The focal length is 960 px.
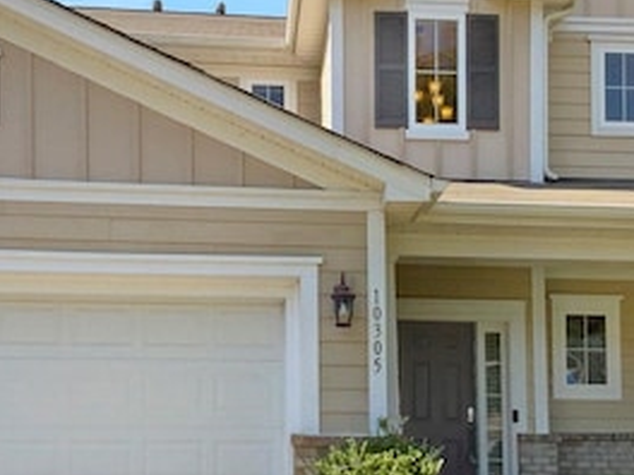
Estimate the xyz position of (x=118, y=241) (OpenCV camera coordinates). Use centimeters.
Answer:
(-155, 3, 746)

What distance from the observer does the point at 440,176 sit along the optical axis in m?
10.2

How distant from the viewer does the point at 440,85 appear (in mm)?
10487

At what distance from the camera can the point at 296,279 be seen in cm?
760

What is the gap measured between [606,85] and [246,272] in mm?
5695

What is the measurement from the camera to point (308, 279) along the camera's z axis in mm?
7544

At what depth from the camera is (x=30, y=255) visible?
7.35 m

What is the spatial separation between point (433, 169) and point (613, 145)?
2300 millimetres

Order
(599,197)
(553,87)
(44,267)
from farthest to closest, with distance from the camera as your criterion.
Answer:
(553,87) > (599,197) > (44,267)

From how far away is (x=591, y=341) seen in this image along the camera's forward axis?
11.3 meters

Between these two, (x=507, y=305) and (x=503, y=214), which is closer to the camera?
(x=503, y=214)

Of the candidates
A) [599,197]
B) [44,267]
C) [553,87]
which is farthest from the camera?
[553,87]

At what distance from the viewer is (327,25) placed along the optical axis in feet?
35.3

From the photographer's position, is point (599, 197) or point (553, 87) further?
point (553, 87)

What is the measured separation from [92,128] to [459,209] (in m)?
3.24

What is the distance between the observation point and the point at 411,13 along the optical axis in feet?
34.5

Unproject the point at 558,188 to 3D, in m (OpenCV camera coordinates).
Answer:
(2.45, -0.50, 9.73)

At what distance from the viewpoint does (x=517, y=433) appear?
34.1 ft

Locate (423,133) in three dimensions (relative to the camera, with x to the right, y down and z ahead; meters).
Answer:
(1.14, -1.12, 10.27)

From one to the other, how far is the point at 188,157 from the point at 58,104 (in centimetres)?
109

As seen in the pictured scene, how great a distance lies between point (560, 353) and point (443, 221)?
332cm

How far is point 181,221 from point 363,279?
59.6 inches
